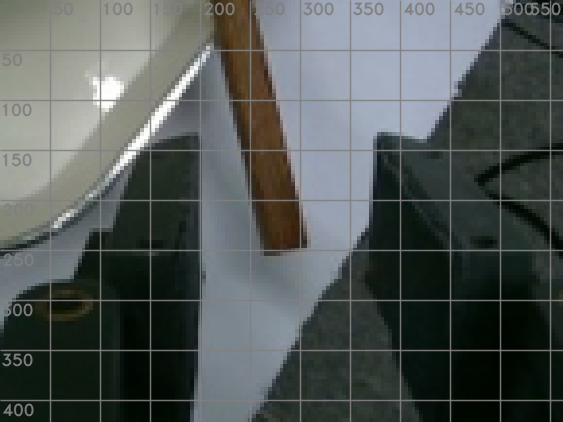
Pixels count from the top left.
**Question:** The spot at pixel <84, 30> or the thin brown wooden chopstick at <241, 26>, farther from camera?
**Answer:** spot at pixel <84, 30>

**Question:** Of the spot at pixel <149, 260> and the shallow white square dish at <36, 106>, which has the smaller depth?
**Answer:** spot at pixel <149, 260>

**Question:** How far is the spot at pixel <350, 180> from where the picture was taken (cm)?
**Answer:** 14.6

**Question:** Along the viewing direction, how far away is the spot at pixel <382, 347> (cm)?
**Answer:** 83.5

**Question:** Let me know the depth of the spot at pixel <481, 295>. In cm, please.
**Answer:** 7.4

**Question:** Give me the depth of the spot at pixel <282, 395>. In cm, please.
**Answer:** 80.2

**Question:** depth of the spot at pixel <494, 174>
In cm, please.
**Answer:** 87.4

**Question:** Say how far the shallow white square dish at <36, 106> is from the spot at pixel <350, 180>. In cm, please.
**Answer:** 6.5

